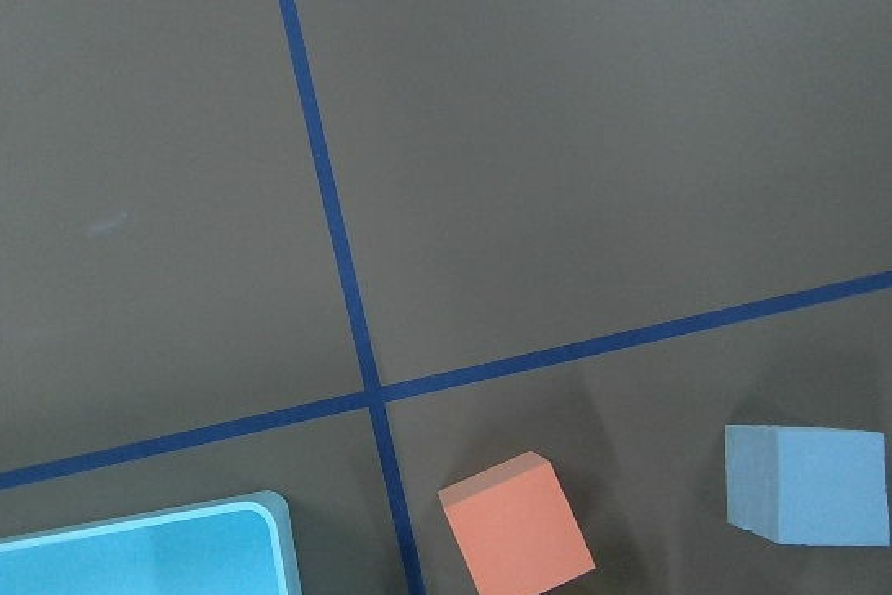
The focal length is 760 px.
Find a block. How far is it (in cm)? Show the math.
Location: (510, 517)
Opposite edges: (489, 470), (541, 590)
Span in the image = √((541 − 489)² + (590 − 470)²) = 131 px
Real span ≈ 6.9 cm
Distance = focal length × real span ÷ span in the image = 760 × 6.9 ÷ 131 = 40.0 cm
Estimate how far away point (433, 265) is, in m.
0.476
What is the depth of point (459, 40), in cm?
49.0
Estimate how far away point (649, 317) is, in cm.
47.2
